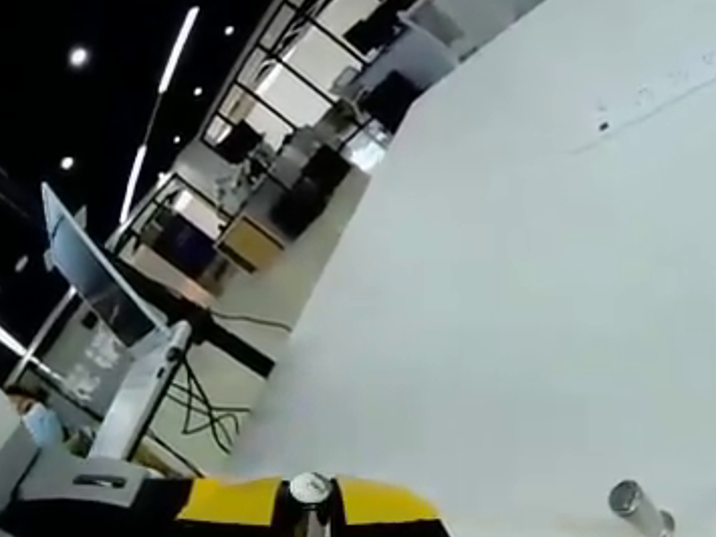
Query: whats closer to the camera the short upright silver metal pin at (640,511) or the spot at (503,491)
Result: It looks like the short upright silver metal pin at (640,511) is nearer.
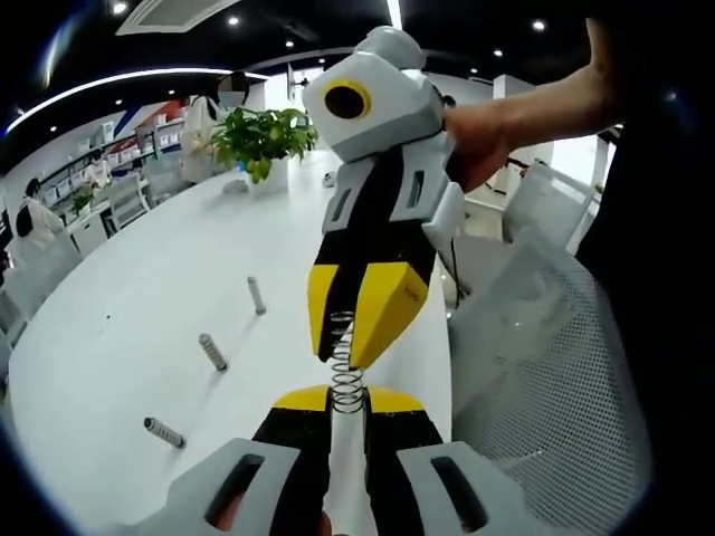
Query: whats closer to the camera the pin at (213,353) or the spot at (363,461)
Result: It looks like the spot at (363,461) is nearer.
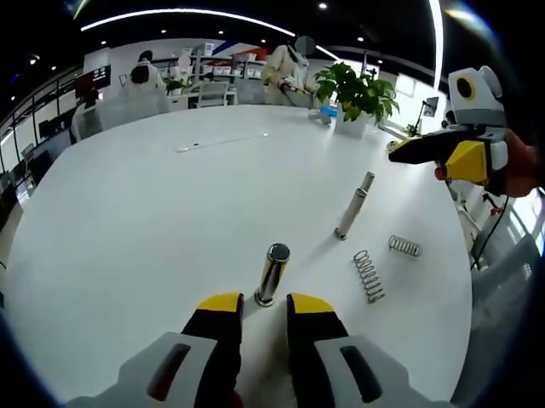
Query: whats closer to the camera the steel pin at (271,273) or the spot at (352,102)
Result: It looks like the steel pin at (271,273) is nearer.
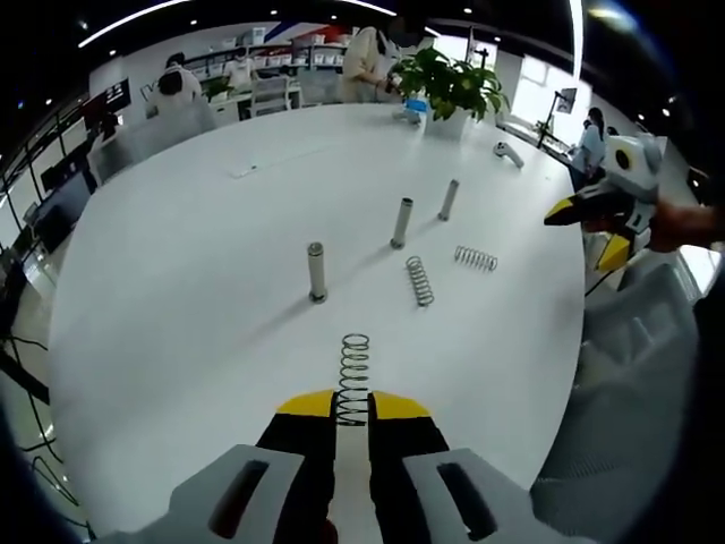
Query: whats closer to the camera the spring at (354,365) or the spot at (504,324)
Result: It looks like the spring at (354,365) is nearer.
